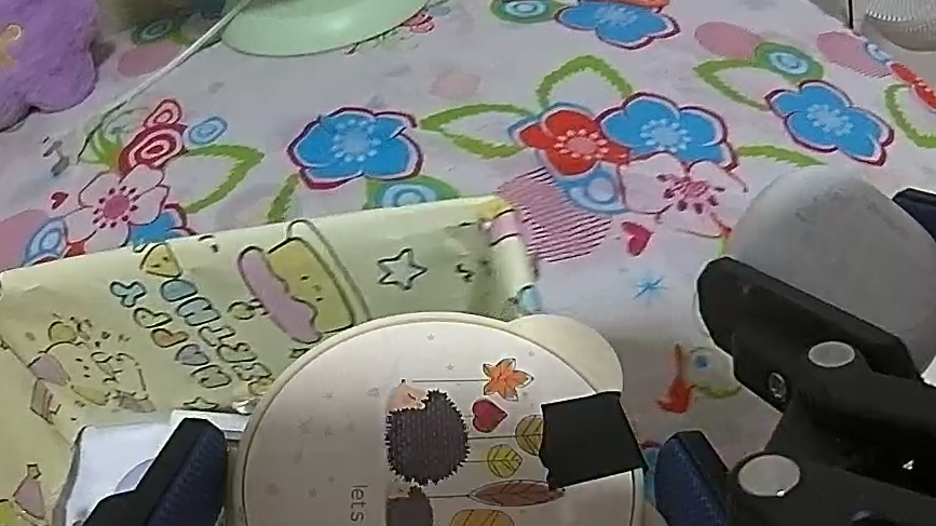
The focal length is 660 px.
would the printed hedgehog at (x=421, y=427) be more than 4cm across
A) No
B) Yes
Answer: A)
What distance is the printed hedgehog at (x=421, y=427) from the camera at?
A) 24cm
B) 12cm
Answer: B)
